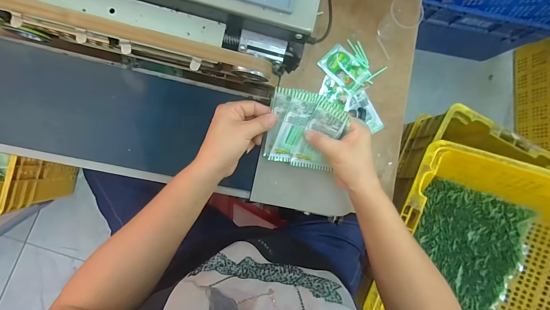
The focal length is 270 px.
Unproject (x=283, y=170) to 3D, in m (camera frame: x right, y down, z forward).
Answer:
(0.013, 0.023, 0.403)

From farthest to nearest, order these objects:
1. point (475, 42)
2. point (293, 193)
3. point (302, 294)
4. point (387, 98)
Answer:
1. point (475, 42)
2. point (387, 98)
3. point (293, 193)
4. point (302, 294)

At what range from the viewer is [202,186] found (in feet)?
1.02

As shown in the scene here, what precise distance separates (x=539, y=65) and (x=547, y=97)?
0.14m

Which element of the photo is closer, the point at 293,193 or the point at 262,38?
the point at 262,38

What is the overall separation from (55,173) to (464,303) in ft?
3.94

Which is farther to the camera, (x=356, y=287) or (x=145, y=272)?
(x=356, y=287)

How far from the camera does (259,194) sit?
0.40 meters

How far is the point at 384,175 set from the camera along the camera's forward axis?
59.1cm

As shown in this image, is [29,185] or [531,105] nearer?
[29,185]

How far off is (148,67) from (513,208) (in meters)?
0.91

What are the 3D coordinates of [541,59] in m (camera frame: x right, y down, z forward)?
(1.071, -0.384, 1.079)

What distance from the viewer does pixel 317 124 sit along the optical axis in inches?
13.61

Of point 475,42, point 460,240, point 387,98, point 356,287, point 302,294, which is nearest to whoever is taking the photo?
point 302,294

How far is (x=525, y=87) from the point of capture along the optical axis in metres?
1.14

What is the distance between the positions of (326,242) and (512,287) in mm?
551

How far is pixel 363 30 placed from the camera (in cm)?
59.8

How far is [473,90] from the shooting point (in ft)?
3.89

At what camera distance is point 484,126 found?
0.68 m

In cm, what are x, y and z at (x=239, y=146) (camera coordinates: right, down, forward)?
(-4.2, -1.0, 32.2)

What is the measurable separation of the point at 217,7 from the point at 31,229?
113.7 cm

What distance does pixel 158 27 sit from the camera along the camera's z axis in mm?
290

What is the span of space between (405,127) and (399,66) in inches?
11.48
